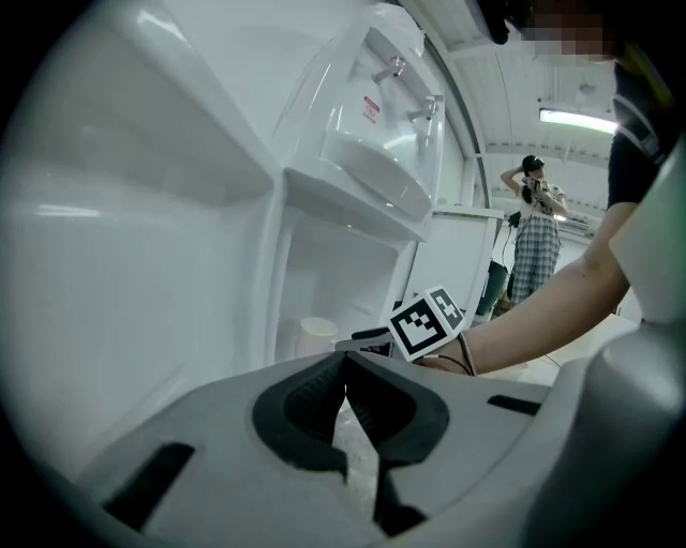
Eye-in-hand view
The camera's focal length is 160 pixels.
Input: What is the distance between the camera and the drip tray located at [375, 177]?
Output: 6.3 inches.
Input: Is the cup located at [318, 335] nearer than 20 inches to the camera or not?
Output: Yes.
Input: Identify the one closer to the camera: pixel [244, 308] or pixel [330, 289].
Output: Pixel [244, 308].
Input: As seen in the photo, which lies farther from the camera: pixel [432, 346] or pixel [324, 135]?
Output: Pixel [432, 346].
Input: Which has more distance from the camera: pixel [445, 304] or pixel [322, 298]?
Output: Pixel [322, 298].
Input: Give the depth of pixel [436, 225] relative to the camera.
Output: 38.0 inches.
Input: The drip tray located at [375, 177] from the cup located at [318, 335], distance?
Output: 11.5 inches.
